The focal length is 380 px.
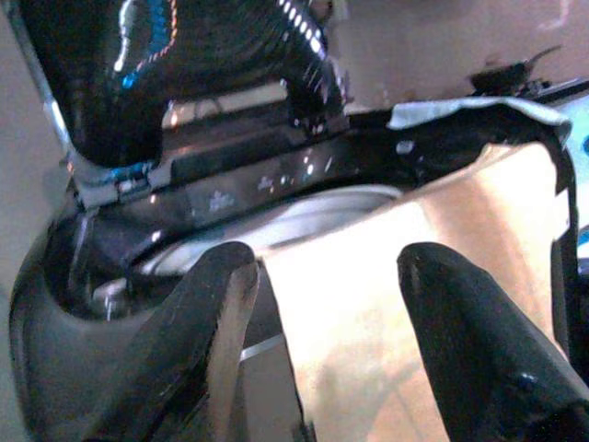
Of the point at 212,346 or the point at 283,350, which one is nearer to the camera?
the point at 212,346

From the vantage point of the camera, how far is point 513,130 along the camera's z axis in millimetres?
363

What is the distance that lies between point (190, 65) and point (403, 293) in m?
0.484

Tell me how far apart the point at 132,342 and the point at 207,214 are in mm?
490

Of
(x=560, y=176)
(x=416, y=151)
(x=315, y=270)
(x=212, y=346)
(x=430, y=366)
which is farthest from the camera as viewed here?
(x=416, y=151)

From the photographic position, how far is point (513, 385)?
0.057m

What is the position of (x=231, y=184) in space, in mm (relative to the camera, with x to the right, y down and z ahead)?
(-97, -52, 551)

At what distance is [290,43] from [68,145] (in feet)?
1.099

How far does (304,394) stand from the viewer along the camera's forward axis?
23.0cm

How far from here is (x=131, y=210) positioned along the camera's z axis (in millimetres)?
492

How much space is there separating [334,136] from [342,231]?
0.381 meters

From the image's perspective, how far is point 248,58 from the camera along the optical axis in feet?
1.743

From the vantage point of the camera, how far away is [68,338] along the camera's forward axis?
0.231 meters

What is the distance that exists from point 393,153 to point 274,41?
0.236 m

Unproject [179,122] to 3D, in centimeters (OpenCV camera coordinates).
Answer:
(-16.1, -13.4, 51.1)

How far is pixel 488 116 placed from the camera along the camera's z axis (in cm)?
39.1

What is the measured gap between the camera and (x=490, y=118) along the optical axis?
15.22 inches

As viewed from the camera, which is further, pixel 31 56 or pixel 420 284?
pixel 31 56

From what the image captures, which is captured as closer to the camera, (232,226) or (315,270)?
(315,270)

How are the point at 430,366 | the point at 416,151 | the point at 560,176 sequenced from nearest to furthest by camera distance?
1. the point at 430,366
2. the point at 560,176
3. the point at 416,151

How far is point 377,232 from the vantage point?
0.249 metres

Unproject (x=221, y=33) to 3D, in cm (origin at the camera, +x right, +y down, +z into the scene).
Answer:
(-10.3, -25.2, 50.5)

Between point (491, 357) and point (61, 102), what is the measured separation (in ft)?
1.731
